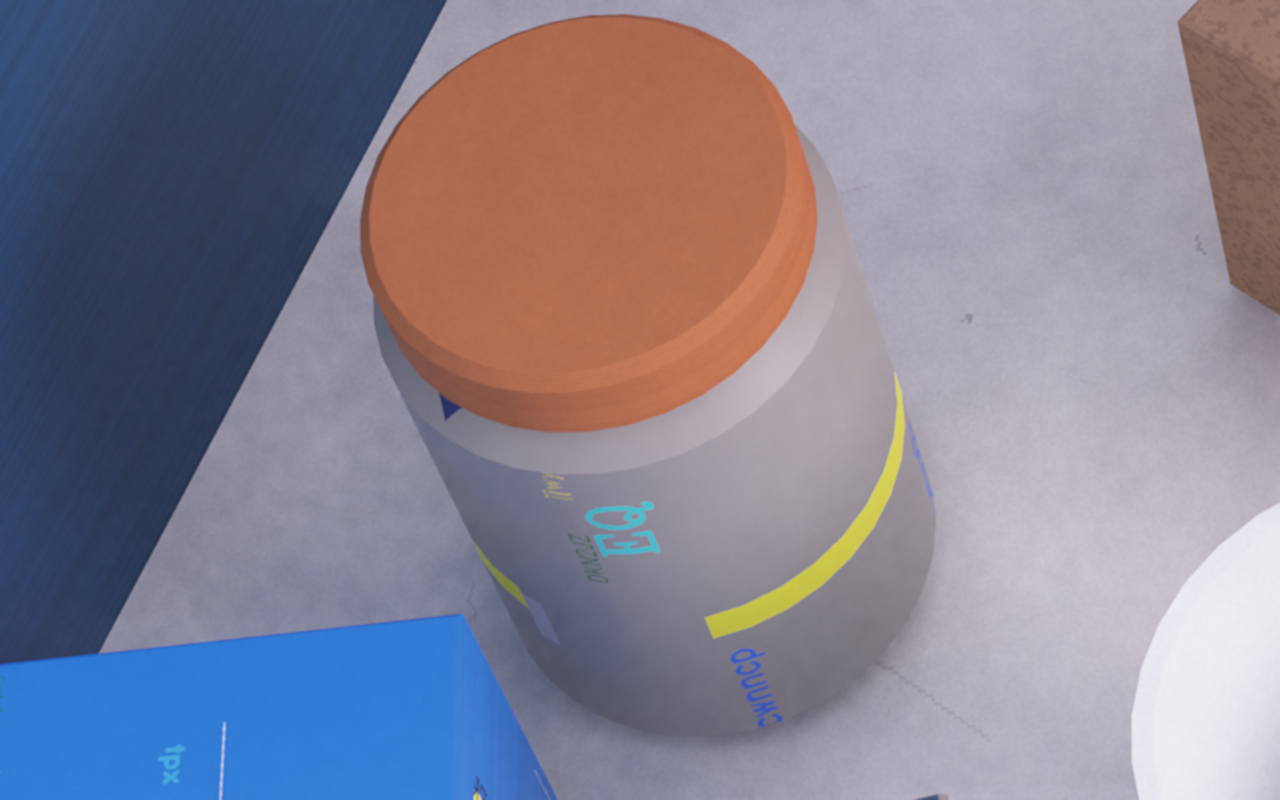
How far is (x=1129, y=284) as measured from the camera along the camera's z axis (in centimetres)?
77.3

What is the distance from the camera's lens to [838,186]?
0.797 m

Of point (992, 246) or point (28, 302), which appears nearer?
point (28, 302)

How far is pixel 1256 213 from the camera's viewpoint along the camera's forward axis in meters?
0.739

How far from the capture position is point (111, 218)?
747 mm

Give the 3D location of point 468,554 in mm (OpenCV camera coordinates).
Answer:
(-29, 26, 773)

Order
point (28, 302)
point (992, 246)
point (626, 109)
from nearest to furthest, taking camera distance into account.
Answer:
point (626, 109) → point (28, 302) → point (992, 246)

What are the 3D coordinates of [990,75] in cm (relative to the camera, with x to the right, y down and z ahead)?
(6.1, -5.6, 80.2)

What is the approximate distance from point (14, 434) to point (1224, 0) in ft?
0.666

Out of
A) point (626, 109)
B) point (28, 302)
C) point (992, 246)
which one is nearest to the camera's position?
point (626, 109)

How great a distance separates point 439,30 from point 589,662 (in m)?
0.155

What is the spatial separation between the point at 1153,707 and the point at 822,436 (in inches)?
3.15

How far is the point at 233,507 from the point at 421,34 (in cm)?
9.9

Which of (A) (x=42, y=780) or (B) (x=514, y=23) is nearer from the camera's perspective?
(A) (x=42, y=780)

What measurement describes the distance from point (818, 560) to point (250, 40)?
14.3 cm

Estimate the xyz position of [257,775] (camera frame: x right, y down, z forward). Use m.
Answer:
(-0.057, 0.056, 0.683)

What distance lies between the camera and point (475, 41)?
831 millimetres

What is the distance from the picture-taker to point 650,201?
669mm

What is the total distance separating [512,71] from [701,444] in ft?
0.212

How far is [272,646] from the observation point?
0.695m

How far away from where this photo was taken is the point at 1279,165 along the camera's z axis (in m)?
0.719

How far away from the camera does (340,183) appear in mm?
817
